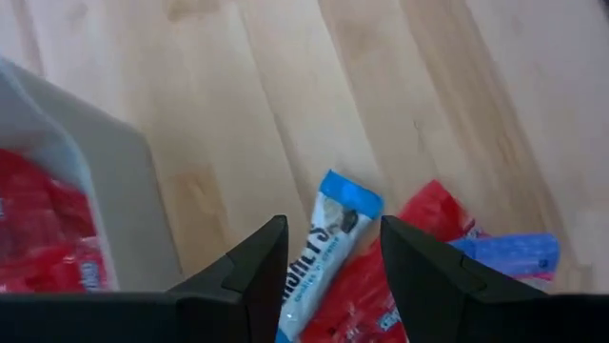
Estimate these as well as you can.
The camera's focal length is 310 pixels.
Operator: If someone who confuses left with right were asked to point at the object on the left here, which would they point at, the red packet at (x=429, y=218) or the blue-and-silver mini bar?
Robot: the red packet
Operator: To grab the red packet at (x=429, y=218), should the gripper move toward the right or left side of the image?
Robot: right
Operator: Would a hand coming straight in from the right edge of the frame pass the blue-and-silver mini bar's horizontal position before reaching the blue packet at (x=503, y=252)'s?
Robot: no
